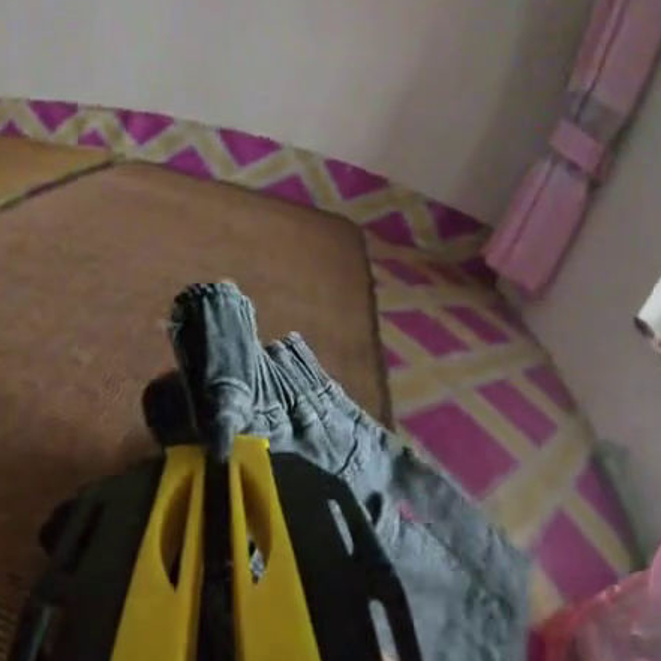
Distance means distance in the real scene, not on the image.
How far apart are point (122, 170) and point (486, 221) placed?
4.817 ft

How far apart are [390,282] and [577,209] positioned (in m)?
0.793

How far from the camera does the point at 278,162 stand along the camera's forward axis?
170.7cm

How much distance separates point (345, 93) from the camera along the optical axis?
1.610 m

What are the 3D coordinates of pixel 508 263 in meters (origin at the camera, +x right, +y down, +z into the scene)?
(0.657, -0.265, 1.547)

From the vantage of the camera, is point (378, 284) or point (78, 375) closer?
point (78, 375)

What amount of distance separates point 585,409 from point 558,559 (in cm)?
66.7

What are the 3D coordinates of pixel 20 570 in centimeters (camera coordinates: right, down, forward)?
(-28.8, 21.6, 27.9)

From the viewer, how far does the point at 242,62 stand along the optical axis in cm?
153.6

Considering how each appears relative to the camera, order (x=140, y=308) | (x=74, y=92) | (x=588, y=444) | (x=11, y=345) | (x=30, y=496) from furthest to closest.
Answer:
(x=74, y=92) > (x=588, y=444) > (x=140, y=308) > (x=11, y=345) > (x=30, y=496)

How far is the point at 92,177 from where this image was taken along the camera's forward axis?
125.7 cm

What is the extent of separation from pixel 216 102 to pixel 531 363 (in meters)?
1.479

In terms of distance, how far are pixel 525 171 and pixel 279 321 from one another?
1.460 m

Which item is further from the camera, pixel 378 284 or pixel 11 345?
pixel 378 284

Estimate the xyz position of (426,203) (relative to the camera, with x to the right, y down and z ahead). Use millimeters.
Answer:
(411, -538, 1794)

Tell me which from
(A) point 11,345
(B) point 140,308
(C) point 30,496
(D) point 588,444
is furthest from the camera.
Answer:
(D) point 588,444

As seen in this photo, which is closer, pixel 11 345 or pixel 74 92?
pixel 11 345

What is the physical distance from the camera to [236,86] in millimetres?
1575

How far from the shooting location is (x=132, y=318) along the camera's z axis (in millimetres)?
684

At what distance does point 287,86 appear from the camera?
1589 millimetres

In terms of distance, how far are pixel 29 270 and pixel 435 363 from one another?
0.884m

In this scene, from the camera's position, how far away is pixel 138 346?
62.7 centimetres

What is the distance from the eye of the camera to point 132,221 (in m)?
1.039
